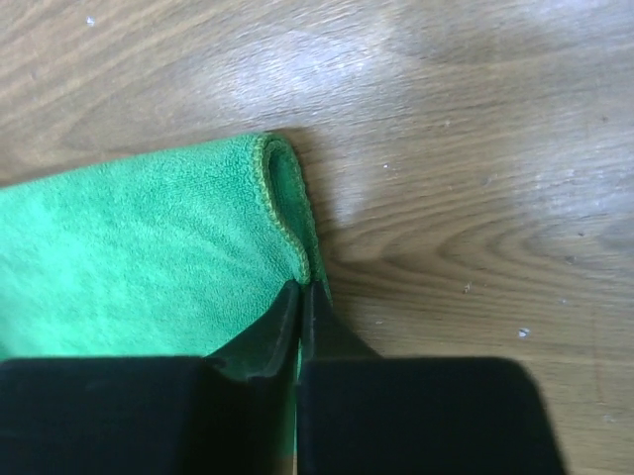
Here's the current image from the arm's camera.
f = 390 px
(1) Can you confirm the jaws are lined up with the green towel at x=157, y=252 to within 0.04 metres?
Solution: no
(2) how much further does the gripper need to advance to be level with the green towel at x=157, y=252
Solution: Around 26 millimetres forward.
